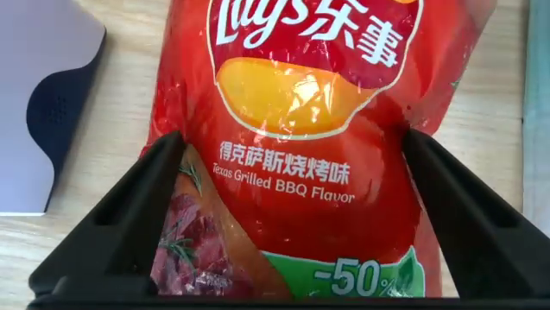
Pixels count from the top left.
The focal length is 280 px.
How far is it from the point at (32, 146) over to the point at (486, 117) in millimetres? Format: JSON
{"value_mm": 230}

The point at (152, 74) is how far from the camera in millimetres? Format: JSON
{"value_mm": 163}

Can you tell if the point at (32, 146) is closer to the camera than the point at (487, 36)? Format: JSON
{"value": true}

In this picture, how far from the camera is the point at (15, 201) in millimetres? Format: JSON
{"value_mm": 129}

